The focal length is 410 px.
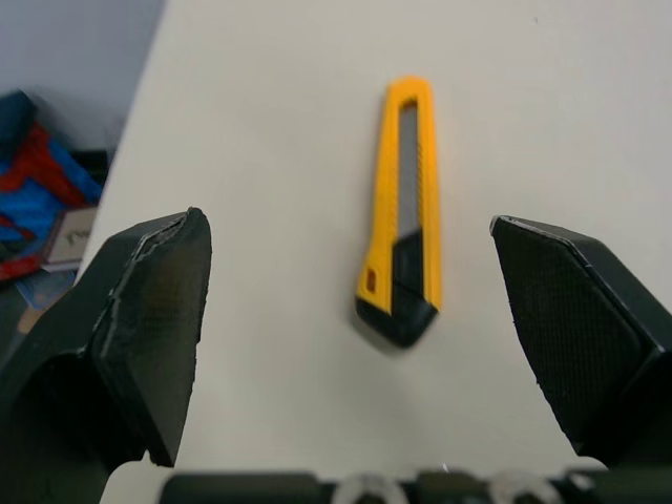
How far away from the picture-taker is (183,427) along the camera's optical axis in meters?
0.073

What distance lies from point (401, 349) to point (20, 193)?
1.053 meters

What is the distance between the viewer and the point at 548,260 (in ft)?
0.249

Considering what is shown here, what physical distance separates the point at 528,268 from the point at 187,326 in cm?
6.8

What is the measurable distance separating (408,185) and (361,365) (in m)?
0.093

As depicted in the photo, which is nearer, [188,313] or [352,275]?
[188,313]

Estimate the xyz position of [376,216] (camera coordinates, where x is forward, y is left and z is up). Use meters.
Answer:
(0.204, -0.020, 0.017)

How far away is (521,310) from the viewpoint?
87 millimetres

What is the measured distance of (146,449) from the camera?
6.7 cm

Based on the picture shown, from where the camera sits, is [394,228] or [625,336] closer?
[625,336]

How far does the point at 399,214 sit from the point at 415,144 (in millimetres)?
47

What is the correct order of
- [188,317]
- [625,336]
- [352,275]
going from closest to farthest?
1. [625,336]
2. [188,317]
3. [352,275]

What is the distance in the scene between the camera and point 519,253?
88 mm

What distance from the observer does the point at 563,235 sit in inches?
2.92

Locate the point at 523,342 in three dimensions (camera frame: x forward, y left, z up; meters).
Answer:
(0.086, -0.039, -0.019)

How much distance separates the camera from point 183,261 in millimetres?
76

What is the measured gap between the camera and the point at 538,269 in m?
0.080

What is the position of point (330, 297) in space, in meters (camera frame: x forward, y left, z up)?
(0.189, 0.003, -0.021)

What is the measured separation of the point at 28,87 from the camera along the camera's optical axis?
0.897 meters

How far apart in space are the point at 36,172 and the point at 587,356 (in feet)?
3.701

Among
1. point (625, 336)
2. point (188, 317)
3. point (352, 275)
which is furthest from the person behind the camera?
point (352, 275)

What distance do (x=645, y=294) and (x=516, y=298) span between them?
1.19 inches

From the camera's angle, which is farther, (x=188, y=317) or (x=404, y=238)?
(x=404, y=238)
